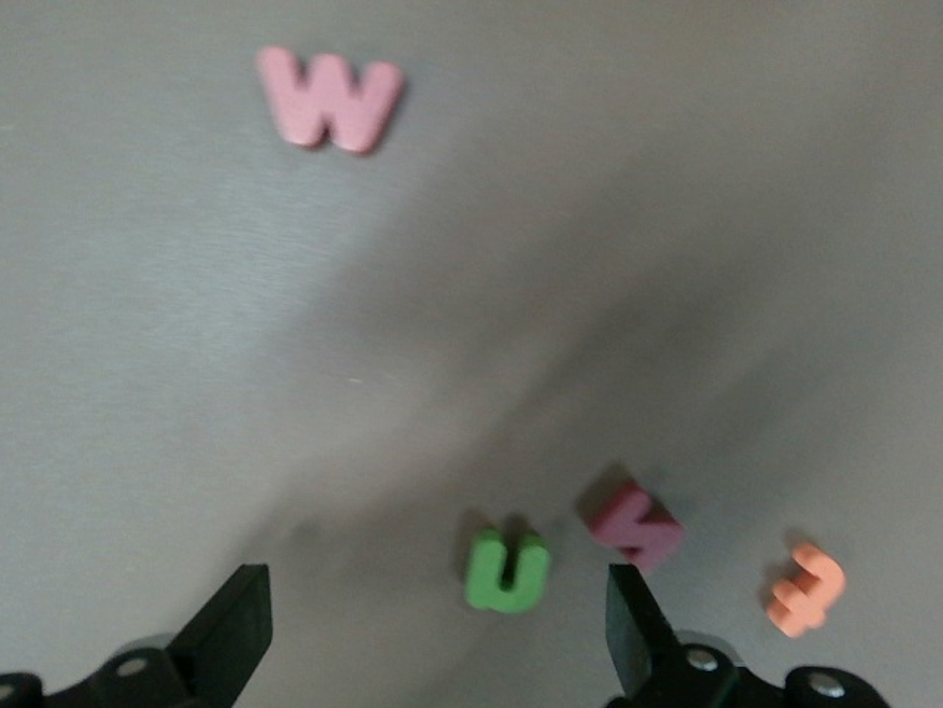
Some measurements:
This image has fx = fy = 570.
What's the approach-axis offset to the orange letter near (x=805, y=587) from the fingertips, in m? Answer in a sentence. Counting only the direction the gripper points, the orange letter near (x=805, y=587) is ahead of the jaw tips by 0.030 m.
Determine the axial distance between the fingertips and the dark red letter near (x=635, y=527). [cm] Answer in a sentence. For the fingertips to be even with the dark red letter near (x=635, y=527), the arm must advance 2.0 cm.
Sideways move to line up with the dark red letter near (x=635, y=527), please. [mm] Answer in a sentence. Measured left/right from the fingertips, the dark red letter near (x=635, y=527) sits 62 mm right.
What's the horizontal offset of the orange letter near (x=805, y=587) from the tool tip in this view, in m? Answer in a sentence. Measured sideways from the fingers, the position of the orange letter near (x=805, y=587) is 0.124 m right.
